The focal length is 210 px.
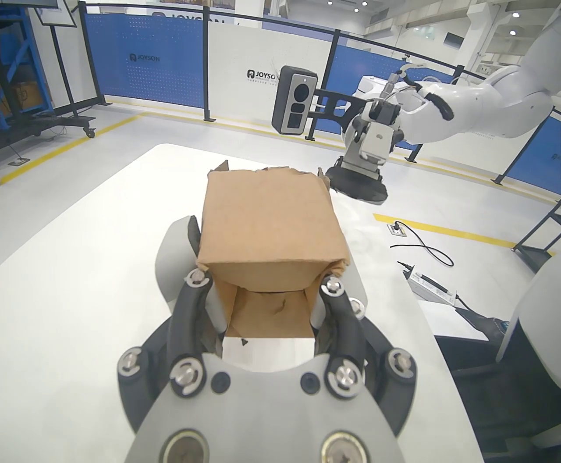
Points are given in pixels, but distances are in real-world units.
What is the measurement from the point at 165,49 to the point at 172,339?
133.00 inches

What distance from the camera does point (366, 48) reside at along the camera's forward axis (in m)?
2.172

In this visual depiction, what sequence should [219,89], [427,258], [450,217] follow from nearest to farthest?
[427,258] < [450,217] < [219,89]

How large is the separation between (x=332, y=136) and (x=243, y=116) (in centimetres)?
124.3

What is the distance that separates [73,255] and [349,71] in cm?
301.8

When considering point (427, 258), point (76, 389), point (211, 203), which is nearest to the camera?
point (211, 203)

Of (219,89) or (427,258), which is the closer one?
(427,258)

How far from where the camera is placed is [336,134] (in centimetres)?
281.6

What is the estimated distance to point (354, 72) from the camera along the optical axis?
2295 mm

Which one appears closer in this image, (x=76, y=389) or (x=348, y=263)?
(x=348, y=263)

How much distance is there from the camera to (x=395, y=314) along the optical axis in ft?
1.002

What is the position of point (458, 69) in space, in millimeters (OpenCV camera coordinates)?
(2138, -1864, 2115)

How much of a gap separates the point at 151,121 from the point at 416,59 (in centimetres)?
319.6

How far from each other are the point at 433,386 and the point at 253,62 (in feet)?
10.056

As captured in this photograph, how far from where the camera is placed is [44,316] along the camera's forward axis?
0.688 feet

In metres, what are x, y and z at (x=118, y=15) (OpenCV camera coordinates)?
(-1.699, -2.503, 2.102)

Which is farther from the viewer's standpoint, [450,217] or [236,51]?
[236,51]

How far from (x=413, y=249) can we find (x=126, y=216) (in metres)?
1.666

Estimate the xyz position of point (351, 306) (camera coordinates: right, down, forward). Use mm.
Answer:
(33, 28, 82)

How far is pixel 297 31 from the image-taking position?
2.164m

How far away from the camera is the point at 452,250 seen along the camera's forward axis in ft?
4.891

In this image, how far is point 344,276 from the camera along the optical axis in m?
0.099

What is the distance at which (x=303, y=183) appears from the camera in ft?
0.429
